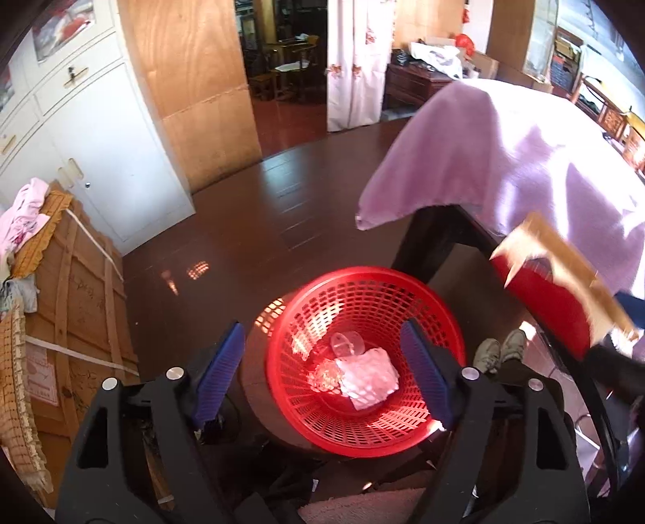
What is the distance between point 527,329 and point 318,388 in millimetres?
967

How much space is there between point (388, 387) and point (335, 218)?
2.858 ft

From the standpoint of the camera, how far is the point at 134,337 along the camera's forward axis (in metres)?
0.762

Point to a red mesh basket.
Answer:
(374,298)

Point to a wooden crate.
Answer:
[72, 306]

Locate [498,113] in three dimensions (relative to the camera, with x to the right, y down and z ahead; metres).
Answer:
(0.137, -0.114, 0.133)

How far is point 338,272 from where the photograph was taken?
27.9cm

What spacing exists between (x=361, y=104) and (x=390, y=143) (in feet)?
1.389

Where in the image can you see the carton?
[564, 282]

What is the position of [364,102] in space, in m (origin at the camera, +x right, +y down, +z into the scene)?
(0.313, -1.180, 1.599)

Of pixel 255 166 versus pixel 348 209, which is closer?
pixel 348 209

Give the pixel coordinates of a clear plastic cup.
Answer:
[347,343]

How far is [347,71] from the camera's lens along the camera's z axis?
1.350 metres

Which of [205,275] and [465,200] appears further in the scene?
[205,275]

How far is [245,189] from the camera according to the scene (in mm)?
1255

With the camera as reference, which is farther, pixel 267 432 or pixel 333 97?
pixel 333 97

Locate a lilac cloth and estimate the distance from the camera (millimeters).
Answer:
(524, 161), 129 millimeters

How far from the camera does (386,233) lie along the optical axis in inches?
41.73

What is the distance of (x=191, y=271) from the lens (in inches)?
37.26

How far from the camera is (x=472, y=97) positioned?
0.500ft

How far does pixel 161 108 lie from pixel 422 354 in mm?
1463

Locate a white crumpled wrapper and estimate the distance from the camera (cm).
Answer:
(369,381), 34.7 cm

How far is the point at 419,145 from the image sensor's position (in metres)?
0.224
